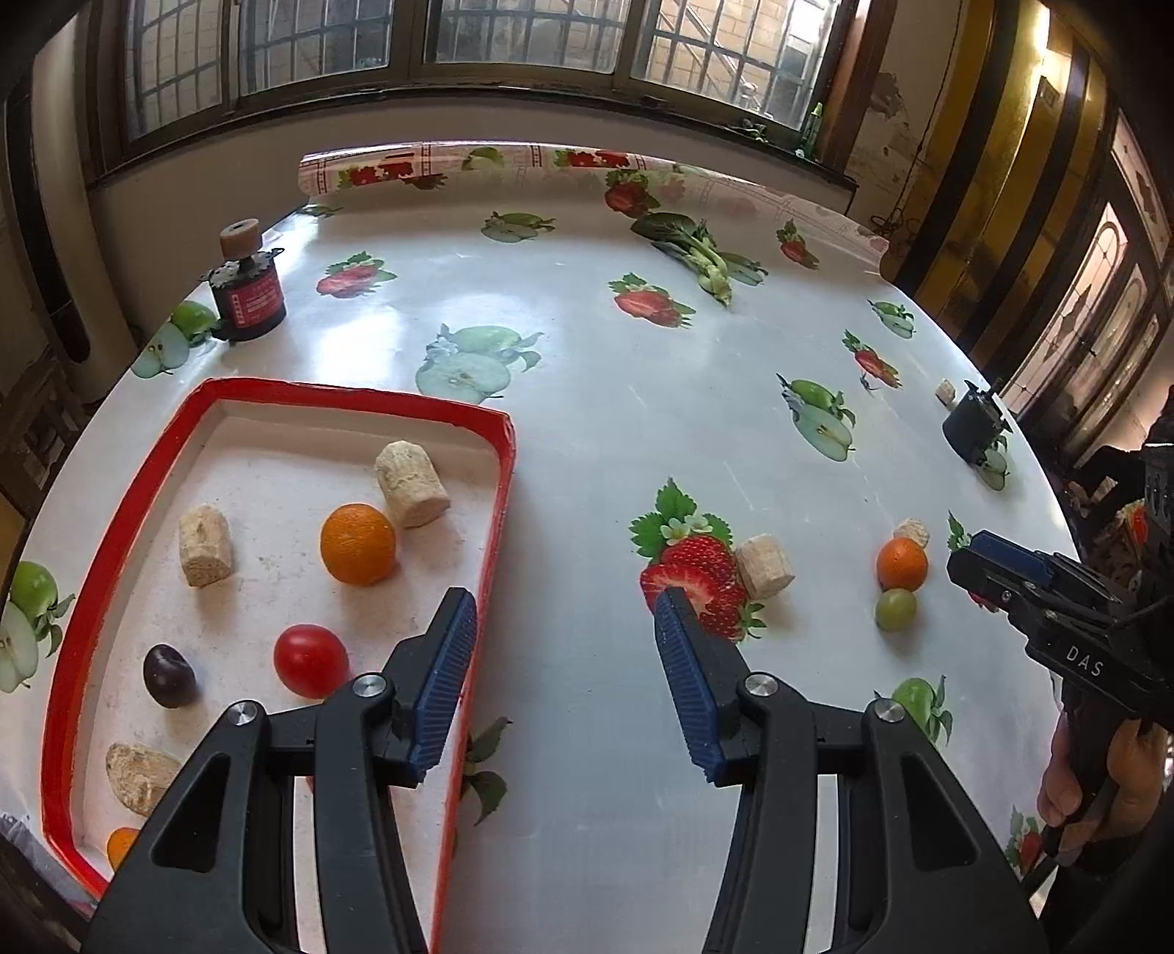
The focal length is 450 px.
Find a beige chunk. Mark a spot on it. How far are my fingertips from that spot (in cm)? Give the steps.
Where the fingertips would meet: at (563, 599), depth ≈ 13.1 cm
Beige chunk: at (417, 498), depth ≈ 19.1 cm
Forward = object depth - fingertip depth = 19.1 - 13.1 = 6.0 cm
Right of the fingertips ≈ -6.4 cm
Down from the fingertips ≈ -2.7 cm
Total distance = sqrt(forward^2 + right^2 + down^2) = sqrt(6.0^2 + (-6.4)^2 + (-2.7)^2) = 9.2 cm
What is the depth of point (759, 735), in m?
0.07
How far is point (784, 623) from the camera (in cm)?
20.6
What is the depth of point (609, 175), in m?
0.49
